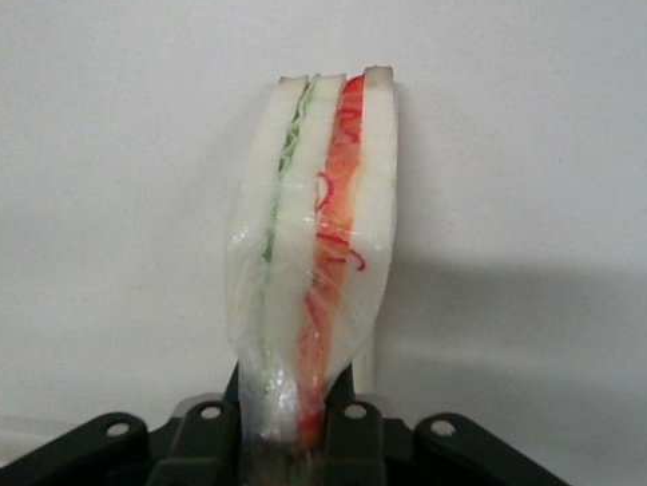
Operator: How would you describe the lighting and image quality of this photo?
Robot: The lighting is rather dim, with a soft shadow on the right, and the image is slightly soft and grainy.
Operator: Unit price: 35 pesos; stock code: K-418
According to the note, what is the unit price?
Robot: 35 pesos
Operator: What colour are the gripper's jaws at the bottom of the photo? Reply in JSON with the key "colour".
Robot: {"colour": "black"}
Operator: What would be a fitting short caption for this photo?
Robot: Wrapped sandwich in a robot gripper
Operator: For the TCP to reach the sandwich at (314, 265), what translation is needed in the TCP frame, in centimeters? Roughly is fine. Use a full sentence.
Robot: Getting the fingertips onto the sandwich at (314, 265) requires moving 1 cm to the right, 4 cm up and 2 cm back.
